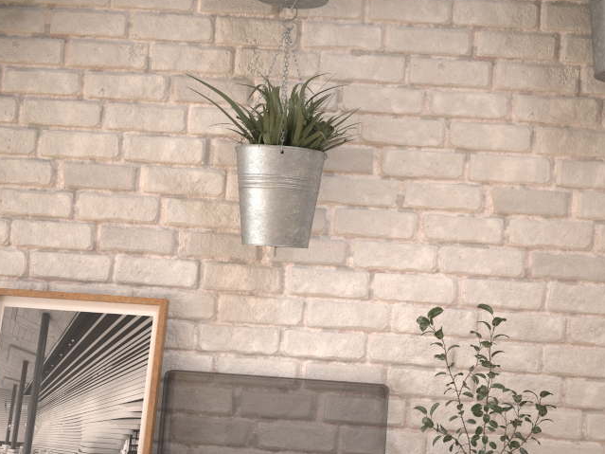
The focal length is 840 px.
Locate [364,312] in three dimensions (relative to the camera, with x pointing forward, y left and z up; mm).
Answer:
(1919, -142, -196)

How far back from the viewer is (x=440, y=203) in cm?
191

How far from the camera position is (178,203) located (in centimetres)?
198

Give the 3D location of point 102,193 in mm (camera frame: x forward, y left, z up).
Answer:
(1999, 463, 77)

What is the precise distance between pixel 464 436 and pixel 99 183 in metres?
1.02

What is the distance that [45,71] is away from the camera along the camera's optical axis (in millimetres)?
2023

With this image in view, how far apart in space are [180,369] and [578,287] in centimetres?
93

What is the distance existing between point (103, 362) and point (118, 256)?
246 millimetres

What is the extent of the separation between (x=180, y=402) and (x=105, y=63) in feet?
2.65

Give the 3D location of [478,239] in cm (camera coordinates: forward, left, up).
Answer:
(189, -40, -3)

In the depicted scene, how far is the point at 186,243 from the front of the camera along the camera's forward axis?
1971 mm

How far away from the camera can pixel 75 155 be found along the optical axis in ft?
6.58

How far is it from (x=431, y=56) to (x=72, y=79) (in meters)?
0.84

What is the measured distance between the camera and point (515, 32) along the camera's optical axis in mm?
1898

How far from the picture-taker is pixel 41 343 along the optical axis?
195cm

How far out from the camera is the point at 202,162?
77.7 inches

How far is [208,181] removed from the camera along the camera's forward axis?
197cm

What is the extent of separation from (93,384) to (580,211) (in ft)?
3.82
